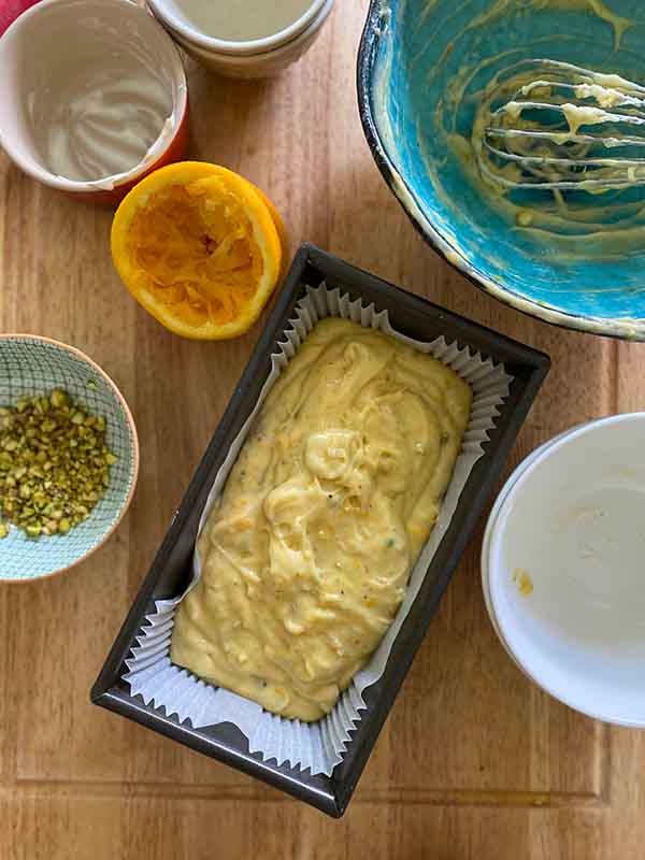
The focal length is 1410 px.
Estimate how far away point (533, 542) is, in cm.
69.1
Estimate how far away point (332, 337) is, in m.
0.671
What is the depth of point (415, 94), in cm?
66.1
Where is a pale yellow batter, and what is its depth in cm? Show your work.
Position in the image: (323, 518)
Endpoints: (245, 696), (400, 344)
Apparent size = √((400 - 245)² + (696 - 344)²) = 385 px
Real size ≈ 17.9 cm
Depth = focal length · real size / apparent size = 1410 · 17.9 / 385 = 65.6 cm
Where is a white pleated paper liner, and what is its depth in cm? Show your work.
Position in the image: (347, 711)
Endpoints: (235, 724), (433, 341)
Apparent size = √((433 - 235)² + (724 - 341)²) = 431 px
Real size ≈ 20.1 cm
Depth = focal length · real size / apparent size = 1410 · 20.1 / 431 = 65.8 cm
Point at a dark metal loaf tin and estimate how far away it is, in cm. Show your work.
Position in the image: (440, 568)
Endpoints: (220, 757), (427, 301)
Apparent size = √((427 - 220)² + (757 - 301)²) = 501 px
Real size ≈ 22.4 cm
Depth = focal length · real size / apparent size = 1410 · 22.4 / 501 = 63.0 cm
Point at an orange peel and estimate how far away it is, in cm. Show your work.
Position in the image: (199, 249)
Endpoints: (147, 176), (253, 323)
Apparent size = √((253 - 147)² + (323 - 176)²) = 181 px
Real size ≈ 8.4 cm
Depth = focal length · real size / apparent size = 1410 · 8.4 / 181 = 65.4 cm
